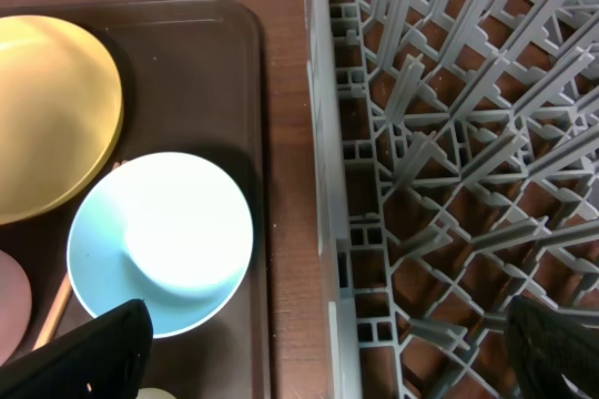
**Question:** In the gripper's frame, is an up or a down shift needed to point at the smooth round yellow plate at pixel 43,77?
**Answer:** up

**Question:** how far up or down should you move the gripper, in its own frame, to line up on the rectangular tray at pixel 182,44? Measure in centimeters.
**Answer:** 6.3 centimeters up

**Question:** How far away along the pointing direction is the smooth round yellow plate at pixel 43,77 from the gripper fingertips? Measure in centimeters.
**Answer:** 25.4 centimeters

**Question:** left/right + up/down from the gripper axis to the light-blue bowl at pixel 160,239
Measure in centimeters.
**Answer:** 12.3 centimeters left, 7.2 centimeters down

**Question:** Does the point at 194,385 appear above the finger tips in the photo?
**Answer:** no

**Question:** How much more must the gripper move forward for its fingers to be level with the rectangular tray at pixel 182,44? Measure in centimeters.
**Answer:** 28.0 centimeters

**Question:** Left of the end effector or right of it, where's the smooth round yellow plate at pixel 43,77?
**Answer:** left

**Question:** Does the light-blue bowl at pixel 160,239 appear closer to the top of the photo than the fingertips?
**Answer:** yes

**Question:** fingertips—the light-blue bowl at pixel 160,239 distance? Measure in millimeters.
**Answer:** 217 millimeters

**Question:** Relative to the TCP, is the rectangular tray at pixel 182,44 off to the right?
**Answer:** no

